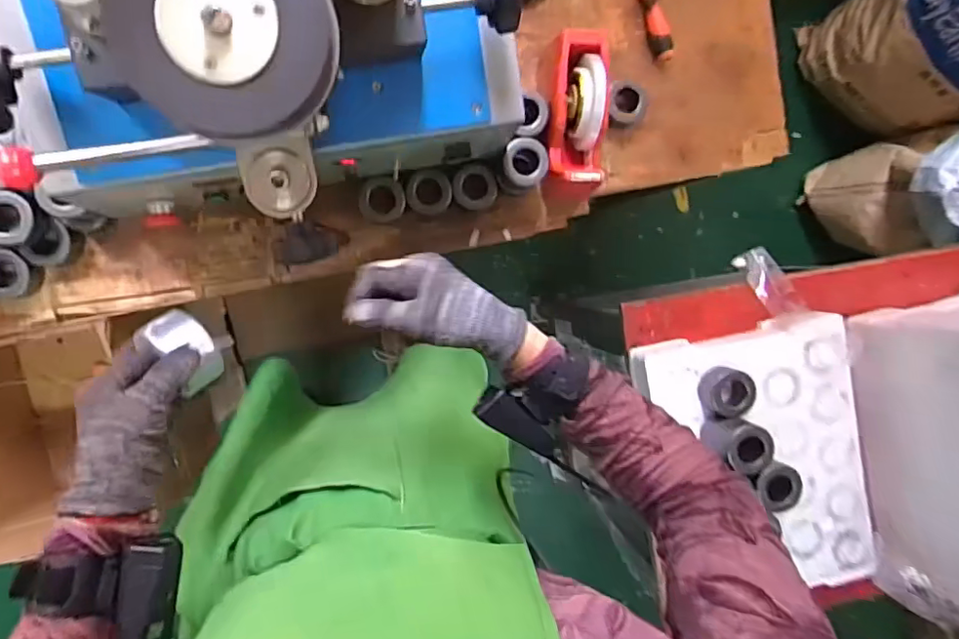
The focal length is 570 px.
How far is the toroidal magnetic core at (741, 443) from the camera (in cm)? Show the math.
Edge pixels: (702, 440), (773, 441)
Actual size ~ 9.1 cm
Apparent size = sqrt((773 - 702)**2 + (441 - 440)**2) = 71 px
Depth = focal length * actual size / apparent size = 570 * 9.1 / 71 = 73.1 cm
